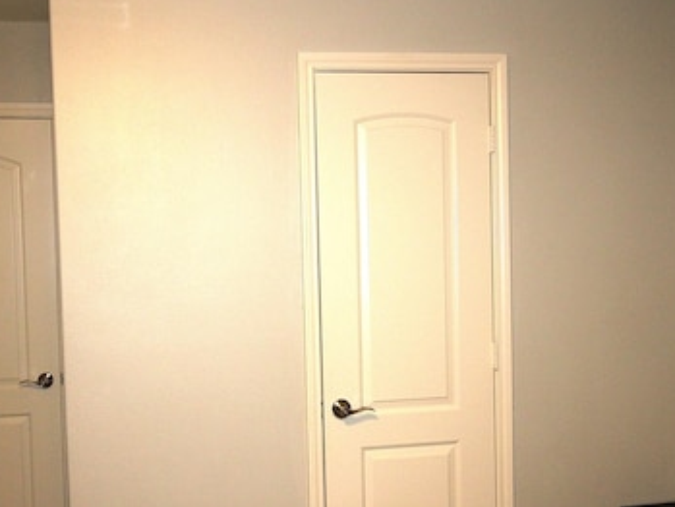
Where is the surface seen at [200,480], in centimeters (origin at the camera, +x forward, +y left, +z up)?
(228, 47, -77)

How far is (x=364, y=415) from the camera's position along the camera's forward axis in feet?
7.86

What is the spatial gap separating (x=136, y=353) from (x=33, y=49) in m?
1.58

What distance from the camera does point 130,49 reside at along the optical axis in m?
2.26

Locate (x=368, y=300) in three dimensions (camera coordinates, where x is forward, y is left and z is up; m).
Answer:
(2.41, -0.10, -0.17)

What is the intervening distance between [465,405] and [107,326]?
50.4 inches

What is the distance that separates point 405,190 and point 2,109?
182 centimetres

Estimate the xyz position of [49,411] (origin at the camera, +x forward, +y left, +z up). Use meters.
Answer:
(2.99, 1.30, -0.71)

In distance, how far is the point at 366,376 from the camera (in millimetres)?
2400

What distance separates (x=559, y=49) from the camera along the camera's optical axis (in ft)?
8.43

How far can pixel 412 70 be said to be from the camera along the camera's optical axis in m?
2.44

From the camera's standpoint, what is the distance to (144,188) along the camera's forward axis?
2.26 meters

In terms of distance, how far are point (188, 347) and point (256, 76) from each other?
37.1 inches

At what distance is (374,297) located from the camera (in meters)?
2.41

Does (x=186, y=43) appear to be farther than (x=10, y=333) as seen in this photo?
No

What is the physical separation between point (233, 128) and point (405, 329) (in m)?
0.91

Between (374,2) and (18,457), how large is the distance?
2.42 m

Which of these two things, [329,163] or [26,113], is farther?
[26,113]

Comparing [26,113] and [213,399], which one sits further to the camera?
[26,113]

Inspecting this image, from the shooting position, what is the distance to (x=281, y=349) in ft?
7.71

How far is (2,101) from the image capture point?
2.96 m
